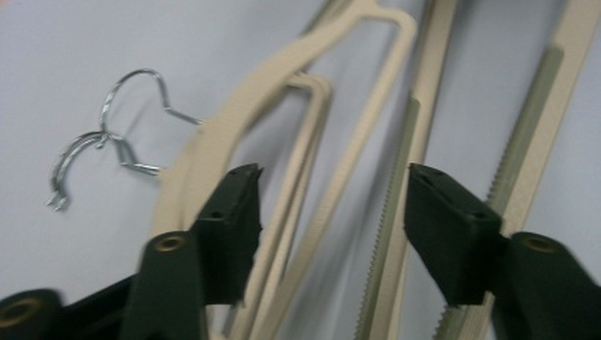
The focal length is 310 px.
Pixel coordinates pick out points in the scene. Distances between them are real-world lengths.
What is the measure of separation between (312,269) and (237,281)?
0.075 m

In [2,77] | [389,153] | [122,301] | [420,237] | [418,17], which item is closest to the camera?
[122,301]

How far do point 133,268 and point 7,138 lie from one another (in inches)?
5.62

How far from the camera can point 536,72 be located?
0.526 ft

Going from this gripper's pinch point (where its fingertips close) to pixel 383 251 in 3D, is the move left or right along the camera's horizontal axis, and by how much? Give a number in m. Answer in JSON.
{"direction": "right", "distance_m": 0.028}

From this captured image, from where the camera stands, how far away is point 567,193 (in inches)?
5.43

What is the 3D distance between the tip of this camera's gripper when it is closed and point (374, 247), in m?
0.048

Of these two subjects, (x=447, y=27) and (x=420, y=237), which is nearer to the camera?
(x=420, y=237)

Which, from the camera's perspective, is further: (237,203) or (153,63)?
(153,63)

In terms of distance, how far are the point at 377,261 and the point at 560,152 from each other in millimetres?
101

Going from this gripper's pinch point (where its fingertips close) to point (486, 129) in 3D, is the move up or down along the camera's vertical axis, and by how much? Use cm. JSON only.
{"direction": "up", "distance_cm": 2.8}

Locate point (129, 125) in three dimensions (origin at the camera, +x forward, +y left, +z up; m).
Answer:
(0.194, 0.108, 0.028)

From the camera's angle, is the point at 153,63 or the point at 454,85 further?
the point at 153,63

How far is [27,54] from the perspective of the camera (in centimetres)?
23.6

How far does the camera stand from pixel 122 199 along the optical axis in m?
0.176

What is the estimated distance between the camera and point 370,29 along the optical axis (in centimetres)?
18.9

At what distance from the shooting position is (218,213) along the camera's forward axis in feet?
0.246

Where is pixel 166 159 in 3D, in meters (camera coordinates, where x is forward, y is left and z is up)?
(0.180, 0.079, 0.006)

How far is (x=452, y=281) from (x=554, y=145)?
0.384 ft

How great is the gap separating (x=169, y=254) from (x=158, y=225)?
4.22 inches

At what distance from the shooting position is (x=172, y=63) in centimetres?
20.7

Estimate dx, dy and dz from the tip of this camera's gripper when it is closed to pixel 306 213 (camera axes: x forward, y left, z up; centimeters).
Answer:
(4.1, 0.7, -1.4)

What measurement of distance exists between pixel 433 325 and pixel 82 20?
311 millimetres

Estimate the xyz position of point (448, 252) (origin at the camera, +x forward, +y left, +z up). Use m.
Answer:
(0.076, -0.037, -0.021)

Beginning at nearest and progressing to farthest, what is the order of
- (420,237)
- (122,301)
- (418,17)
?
(122,301), (420,237), (418,17)

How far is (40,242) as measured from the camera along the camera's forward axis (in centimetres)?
17.4

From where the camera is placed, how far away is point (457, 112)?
160 mm
